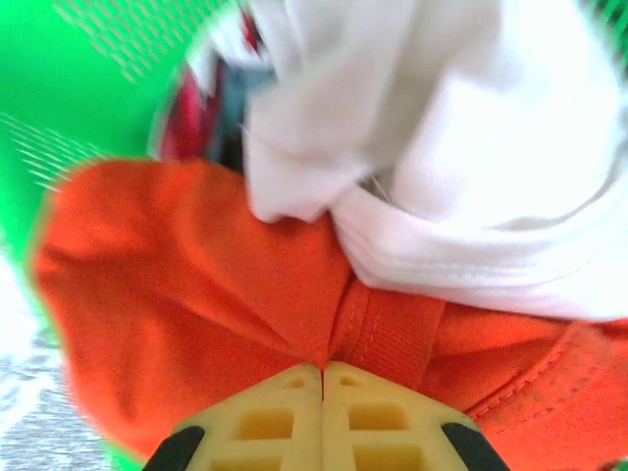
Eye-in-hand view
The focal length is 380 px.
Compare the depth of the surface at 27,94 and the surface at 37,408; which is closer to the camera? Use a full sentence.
Of the surface at 27,94 and the surface at 37,408, nearest the camera position is the surface at 27,94.
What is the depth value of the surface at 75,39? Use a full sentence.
The surface at 75,39 lies at roughly 20.5 centimetres from the camera.
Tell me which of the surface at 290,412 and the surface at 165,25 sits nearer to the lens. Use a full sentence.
Of the surface at 290,412 and the surface at 165,25, the camera is closer to the surface at 290,412.
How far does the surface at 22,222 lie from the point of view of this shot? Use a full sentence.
Relative to the camera, the surface at 22,222 sits at a depth of 15.4 centimetres.
